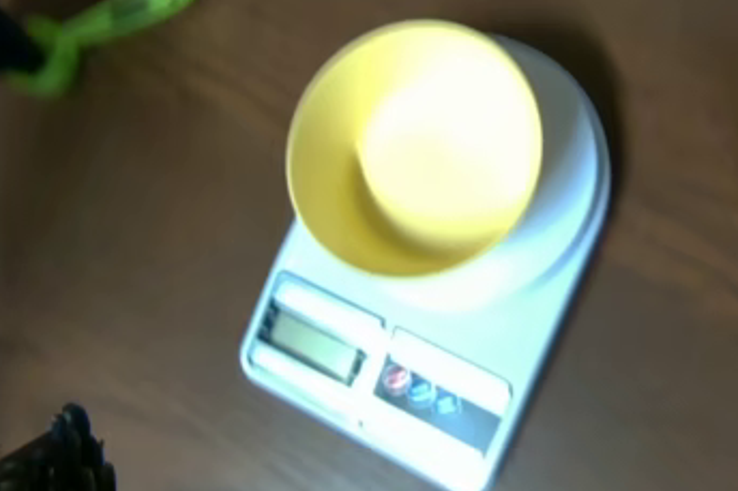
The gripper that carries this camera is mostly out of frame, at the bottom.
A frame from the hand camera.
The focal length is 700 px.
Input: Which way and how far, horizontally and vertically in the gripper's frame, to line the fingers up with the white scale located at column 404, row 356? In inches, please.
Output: 0.6 inches to the left, 5.7 inches down.
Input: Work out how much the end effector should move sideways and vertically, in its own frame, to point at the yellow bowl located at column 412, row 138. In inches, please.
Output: 0.5 inches to the left, 1.6 inches down.
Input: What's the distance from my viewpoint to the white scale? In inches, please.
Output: 14.1 inches.
